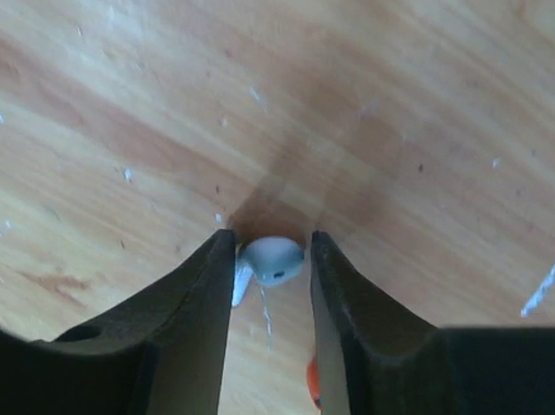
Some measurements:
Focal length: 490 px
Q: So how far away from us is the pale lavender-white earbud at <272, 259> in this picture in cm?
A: 14.9 centimeters
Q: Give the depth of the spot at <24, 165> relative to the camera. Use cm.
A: 14.7 centimeters
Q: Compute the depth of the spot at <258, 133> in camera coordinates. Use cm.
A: 13.5 centimeters
